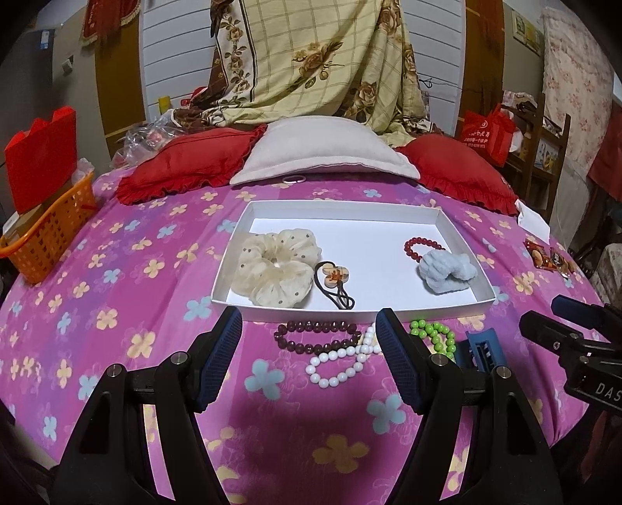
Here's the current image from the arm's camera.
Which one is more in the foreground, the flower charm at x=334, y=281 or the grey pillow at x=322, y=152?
flower charm
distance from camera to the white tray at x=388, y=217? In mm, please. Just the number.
392
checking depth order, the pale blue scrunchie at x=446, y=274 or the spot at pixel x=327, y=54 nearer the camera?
pale blue scrunchie at x=446, y=274
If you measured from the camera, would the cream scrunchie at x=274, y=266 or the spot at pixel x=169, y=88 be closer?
cream scrunchie at x=274, y=266
